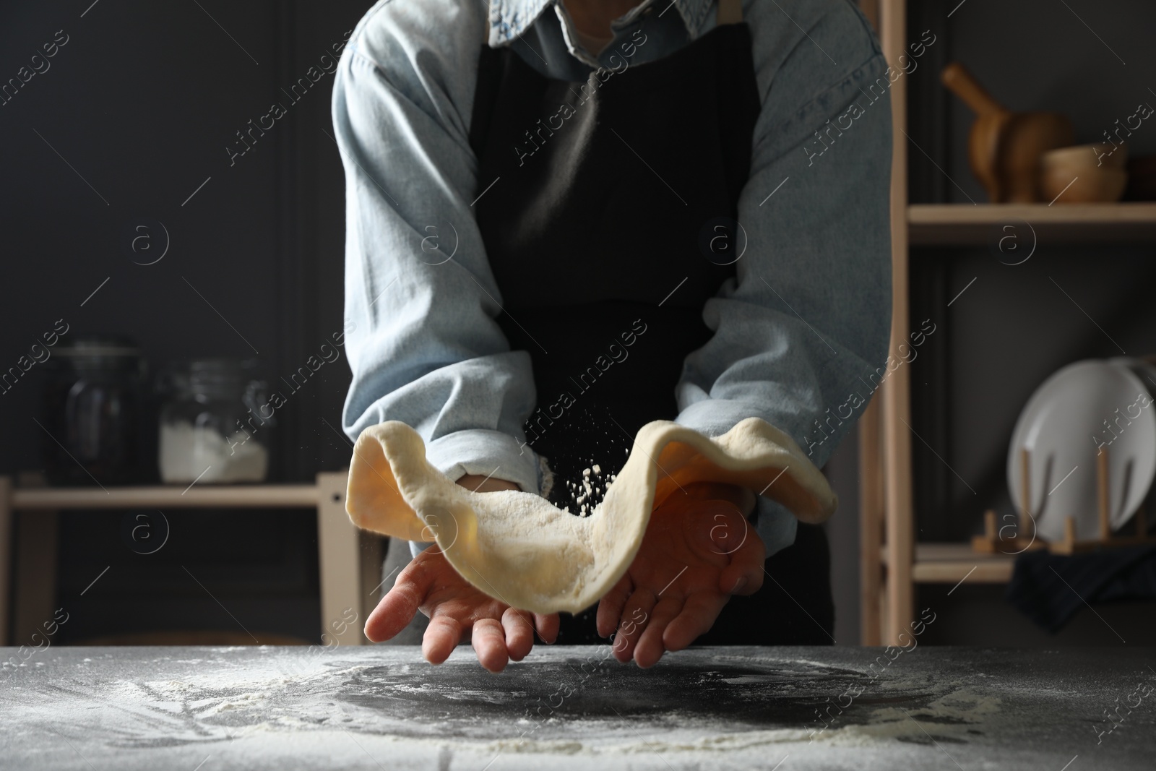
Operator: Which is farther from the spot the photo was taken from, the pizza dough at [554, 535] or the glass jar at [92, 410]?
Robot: the glass jar
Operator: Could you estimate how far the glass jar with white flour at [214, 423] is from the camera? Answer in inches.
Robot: 73.3 in
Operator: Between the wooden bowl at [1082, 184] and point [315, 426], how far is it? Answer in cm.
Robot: 98.7 cm
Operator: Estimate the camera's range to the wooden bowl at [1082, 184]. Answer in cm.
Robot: 172.8 cm
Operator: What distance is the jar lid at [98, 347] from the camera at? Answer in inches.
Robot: 73.7 in
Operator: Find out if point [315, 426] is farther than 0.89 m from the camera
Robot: yes
